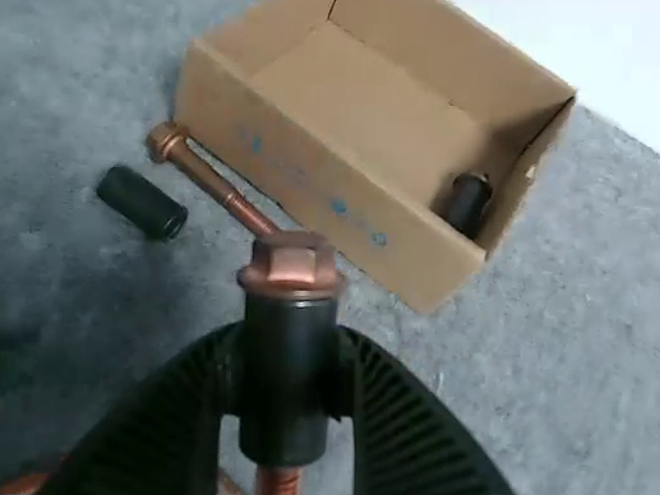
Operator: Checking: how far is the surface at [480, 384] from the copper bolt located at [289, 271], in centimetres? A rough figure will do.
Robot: around 17 cm
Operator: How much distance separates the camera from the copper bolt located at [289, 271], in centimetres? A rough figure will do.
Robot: around 10 cm
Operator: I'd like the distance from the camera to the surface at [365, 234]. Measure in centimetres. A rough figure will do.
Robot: around 25 cm
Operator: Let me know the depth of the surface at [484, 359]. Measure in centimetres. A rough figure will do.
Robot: around 26 cm
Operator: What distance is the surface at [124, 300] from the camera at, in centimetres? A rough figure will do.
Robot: around 22 cm
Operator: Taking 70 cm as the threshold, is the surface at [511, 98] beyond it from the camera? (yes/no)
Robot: no
